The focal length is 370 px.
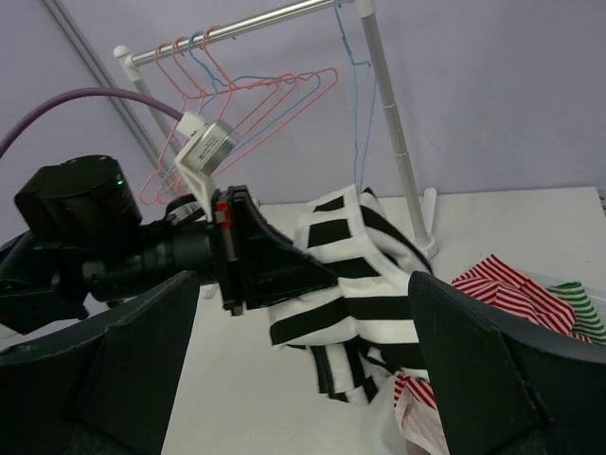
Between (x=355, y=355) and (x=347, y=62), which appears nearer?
(x=355, y=355)

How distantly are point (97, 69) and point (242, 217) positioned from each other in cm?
93.3

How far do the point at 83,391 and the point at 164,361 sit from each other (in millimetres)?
41

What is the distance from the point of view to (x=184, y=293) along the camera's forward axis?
0.13m

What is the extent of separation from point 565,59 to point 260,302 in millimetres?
700

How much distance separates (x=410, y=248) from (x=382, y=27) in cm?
54.8

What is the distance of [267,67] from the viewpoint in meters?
0.83

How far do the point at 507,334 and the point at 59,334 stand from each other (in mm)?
102

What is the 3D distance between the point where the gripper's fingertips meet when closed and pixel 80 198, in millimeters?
180

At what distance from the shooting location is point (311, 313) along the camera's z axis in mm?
328

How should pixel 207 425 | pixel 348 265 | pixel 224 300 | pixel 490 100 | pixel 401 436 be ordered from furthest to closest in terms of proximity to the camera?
pixel 490 100 > pixel 207 425 > pixel 401 436 > pixel 348 265 > pixel 224 300

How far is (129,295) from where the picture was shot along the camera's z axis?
0.30 m

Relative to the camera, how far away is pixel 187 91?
3.094 ft

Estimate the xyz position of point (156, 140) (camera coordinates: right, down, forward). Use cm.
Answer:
(-45.0, -27.3, 110.8)

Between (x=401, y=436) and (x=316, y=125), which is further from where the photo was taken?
(x=316, y=125)

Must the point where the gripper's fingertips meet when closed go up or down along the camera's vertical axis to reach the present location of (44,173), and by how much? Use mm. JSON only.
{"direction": "up", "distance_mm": 60}

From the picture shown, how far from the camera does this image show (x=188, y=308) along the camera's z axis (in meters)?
0.14

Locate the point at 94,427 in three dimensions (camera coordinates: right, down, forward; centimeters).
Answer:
(-4.5, 4.1, 7.7)

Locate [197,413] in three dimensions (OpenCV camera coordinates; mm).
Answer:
(-209, 348, 703)

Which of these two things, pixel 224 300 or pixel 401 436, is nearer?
pixel 224 300

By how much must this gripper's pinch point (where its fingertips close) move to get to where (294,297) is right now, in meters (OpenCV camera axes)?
(-0.009, 0.038, 0.179)

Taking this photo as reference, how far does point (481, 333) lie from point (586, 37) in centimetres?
76.5

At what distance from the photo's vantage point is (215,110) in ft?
3.15

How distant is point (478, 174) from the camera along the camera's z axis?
33.95 inches

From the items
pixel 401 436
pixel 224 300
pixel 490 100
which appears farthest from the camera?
pixel 490 100

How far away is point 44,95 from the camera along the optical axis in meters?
0.87

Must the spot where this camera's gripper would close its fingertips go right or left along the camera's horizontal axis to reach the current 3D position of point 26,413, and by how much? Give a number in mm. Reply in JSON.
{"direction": "left", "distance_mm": 43}
